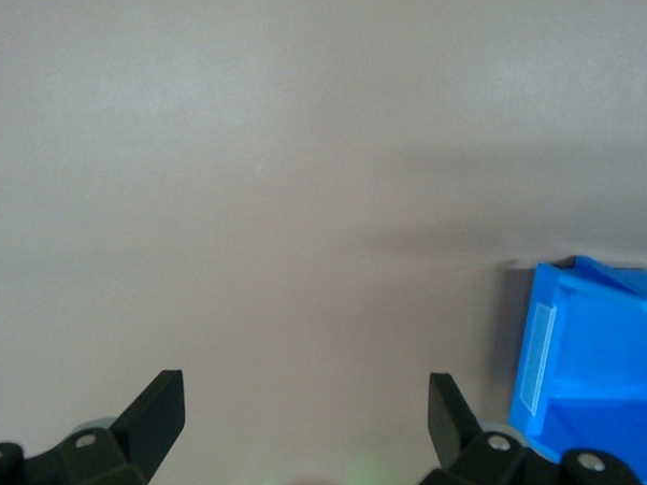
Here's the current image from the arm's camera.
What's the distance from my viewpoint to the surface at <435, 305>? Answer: Roughly 55.8cm
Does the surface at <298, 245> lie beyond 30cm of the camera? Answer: Yes
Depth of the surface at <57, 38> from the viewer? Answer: Roughly 48.7cm
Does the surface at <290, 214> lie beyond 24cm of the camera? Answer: Yes
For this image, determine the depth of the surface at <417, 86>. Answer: Roughly 48.9cm
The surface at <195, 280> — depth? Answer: Roughly 55.9cm
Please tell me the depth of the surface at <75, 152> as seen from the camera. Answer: Roughly 52.0cm
